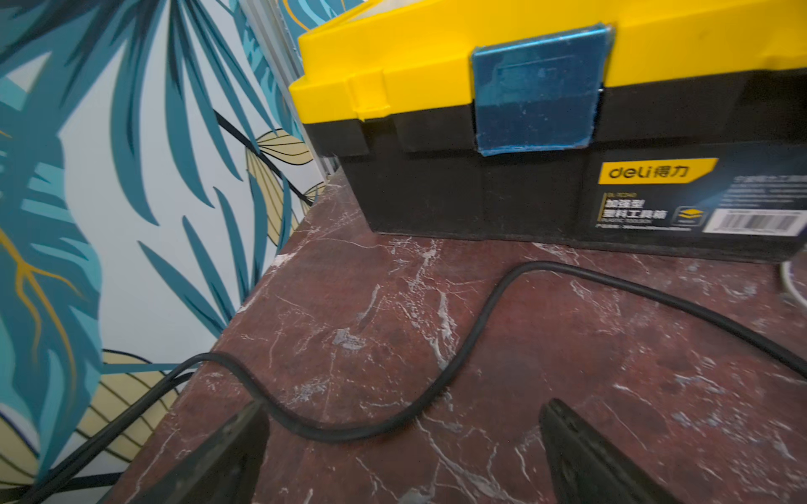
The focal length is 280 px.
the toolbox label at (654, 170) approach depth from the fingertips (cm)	11.4
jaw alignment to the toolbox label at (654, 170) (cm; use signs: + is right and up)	15.4, 5.1
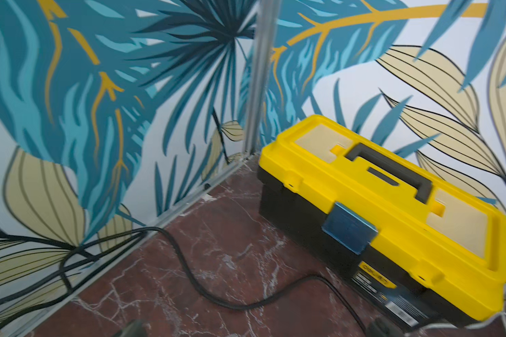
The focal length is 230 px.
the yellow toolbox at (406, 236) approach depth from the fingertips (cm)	17.9
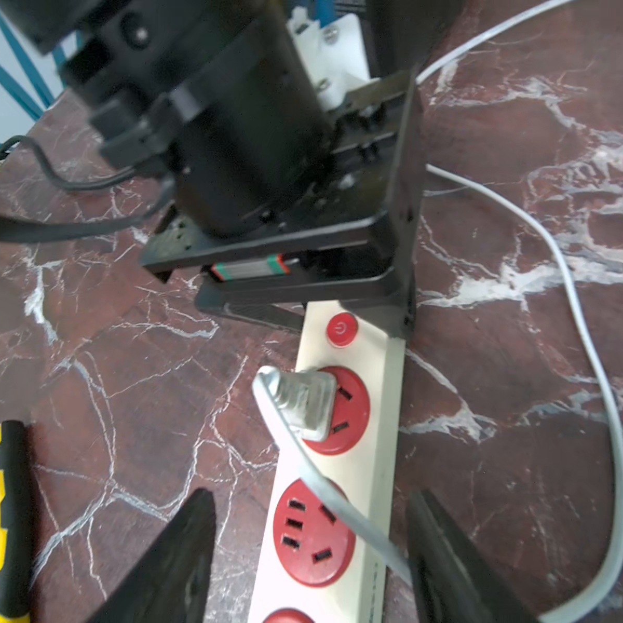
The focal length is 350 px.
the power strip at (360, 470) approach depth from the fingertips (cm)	4.0
